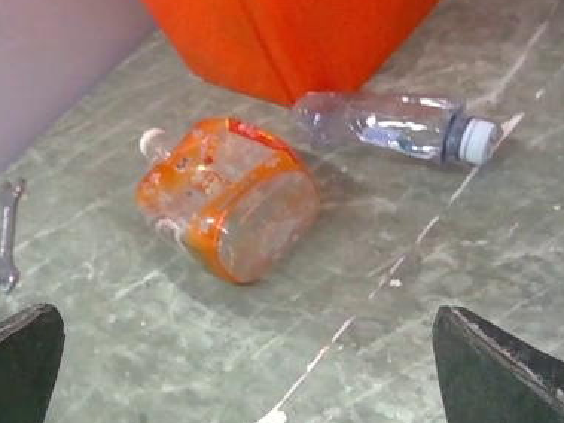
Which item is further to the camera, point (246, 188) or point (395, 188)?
point (395, 188)

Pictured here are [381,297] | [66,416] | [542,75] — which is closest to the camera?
[381,297]

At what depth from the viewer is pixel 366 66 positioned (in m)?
0.604

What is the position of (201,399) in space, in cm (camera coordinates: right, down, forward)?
(-5.8, 13.5, 45.6)

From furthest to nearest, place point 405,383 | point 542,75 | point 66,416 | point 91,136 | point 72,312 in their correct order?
point 91,136 → point 72,312 → point 542,75 → point 66,416 → point 405,383

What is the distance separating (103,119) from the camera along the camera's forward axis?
75.0cm

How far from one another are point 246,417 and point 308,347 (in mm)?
64

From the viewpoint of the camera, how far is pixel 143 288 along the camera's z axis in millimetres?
550

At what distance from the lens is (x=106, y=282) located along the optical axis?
573 millimetres

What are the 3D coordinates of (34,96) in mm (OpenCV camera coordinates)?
(-299, -139, 779)

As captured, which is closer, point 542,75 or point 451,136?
point 451,136

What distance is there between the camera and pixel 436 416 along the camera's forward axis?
1.266 feet

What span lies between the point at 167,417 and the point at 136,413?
2.8cm

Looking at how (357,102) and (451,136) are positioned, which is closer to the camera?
(451,136)

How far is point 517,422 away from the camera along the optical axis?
3.83 inches

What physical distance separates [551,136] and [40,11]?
57.4 cm

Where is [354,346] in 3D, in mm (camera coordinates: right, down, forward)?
(49, 92, 437)

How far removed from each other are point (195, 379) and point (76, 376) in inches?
4.45

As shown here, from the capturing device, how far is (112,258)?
1.934 feet

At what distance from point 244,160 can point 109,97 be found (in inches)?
12.68

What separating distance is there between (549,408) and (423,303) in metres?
0.360

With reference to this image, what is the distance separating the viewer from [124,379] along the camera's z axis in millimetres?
495

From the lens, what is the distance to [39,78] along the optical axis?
775 mm
